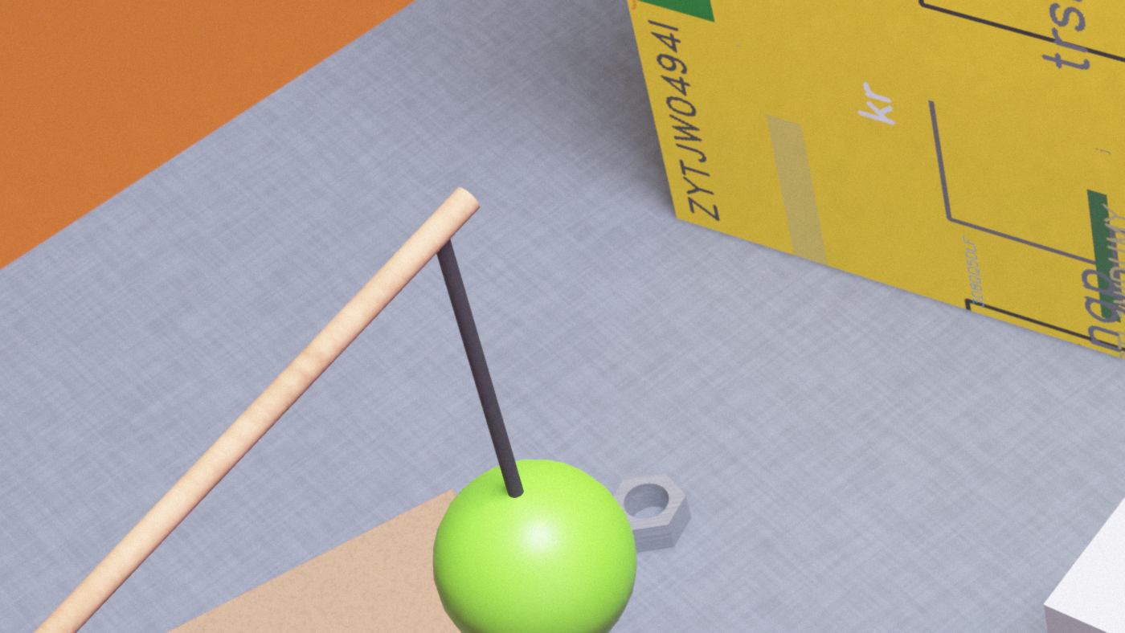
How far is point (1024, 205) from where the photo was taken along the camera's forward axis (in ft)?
3.425

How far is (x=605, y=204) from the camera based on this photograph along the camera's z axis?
3.771ft

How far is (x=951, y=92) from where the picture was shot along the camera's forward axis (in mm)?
1026

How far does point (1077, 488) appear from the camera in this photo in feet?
3.417

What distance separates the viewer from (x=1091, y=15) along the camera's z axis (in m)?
0.973

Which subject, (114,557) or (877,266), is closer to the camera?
(114,557)

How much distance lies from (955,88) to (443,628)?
0.202 m

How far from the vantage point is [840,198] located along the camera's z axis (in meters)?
1.087

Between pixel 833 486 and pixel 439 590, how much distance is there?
1.101ft

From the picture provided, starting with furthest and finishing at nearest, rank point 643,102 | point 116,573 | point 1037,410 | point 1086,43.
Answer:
1. point 643,102
2. point 1037,410
3. point 1086,43
4. point 116,573

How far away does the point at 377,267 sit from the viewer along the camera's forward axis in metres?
1.149

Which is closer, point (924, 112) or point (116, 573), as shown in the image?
point (116, 573)

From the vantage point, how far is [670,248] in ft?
3.713

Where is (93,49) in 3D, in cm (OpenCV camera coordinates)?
(-31.5, -18.0, 256.1)

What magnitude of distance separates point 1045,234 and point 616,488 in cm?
13.9

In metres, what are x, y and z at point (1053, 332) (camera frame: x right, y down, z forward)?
(0.139, 0.005, 1.078)

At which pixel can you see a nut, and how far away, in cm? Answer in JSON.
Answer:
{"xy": [654, 496], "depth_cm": 106.1}

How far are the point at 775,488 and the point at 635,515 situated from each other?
40mm
